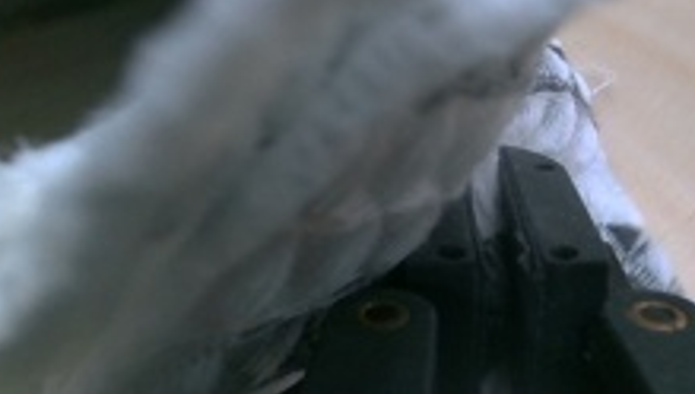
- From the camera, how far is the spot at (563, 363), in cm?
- around 7.8 cm
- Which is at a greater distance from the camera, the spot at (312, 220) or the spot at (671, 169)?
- the spot at (671, 169)
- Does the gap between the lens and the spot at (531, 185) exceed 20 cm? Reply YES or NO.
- NO
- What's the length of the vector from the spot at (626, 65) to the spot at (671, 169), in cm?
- around 2.8 cm
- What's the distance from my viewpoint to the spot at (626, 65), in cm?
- around 14.5 cm
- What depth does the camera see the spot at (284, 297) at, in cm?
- around 8.8 cm
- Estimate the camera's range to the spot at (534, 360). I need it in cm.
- around 7.9 cm
